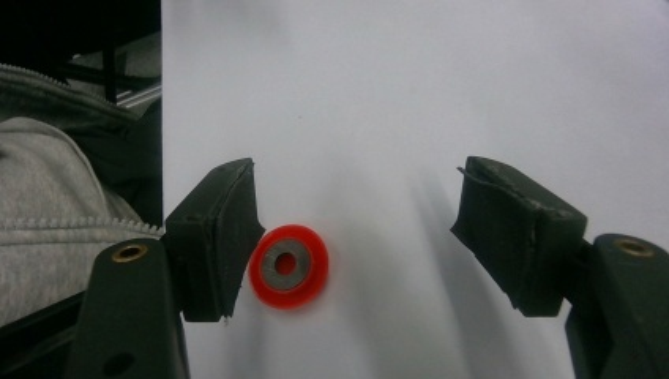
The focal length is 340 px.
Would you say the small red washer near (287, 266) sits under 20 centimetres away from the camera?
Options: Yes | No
Yes
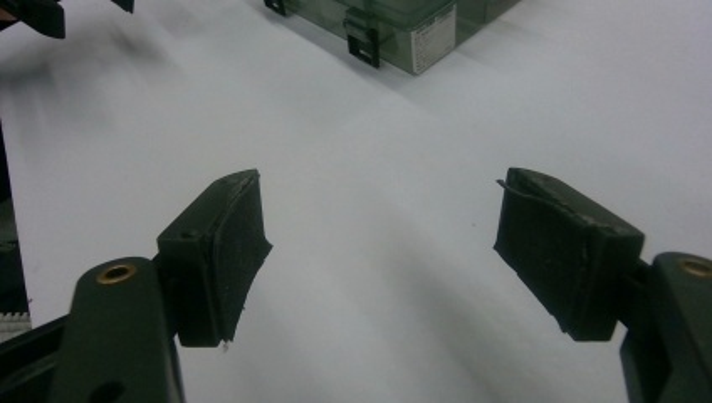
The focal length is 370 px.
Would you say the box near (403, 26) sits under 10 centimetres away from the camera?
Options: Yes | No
No
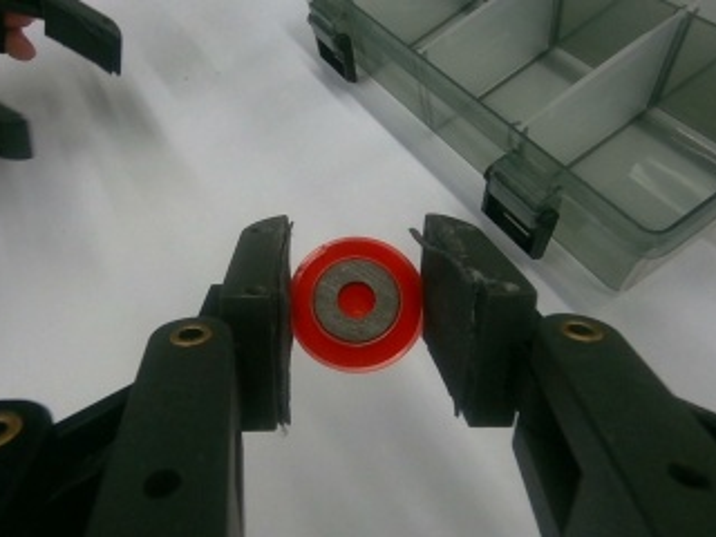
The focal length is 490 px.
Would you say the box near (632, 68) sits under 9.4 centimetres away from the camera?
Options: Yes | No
No
